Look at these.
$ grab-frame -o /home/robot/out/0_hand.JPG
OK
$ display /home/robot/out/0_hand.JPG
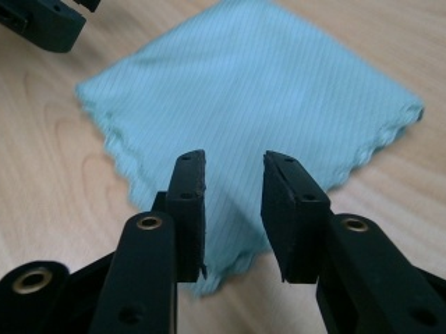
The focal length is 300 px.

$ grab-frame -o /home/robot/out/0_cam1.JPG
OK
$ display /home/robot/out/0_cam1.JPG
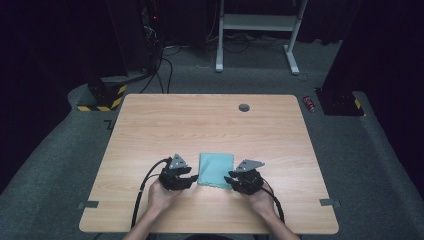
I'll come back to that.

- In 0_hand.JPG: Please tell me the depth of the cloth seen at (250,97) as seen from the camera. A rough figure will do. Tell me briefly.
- Estimated at 6in.
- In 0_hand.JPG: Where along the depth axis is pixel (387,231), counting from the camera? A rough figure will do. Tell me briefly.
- Close to 5in.
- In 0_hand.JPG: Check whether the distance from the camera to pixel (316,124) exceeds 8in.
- No
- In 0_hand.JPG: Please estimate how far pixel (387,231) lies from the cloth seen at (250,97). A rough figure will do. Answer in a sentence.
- The distance is about 3in.
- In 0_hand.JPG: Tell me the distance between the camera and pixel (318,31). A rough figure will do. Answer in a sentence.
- It's roughly 7in from the lens.
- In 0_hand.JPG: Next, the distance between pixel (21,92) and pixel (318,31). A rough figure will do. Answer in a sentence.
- It comes to 7in.
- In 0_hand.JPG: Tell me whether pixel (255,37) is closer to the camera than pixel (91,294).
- No
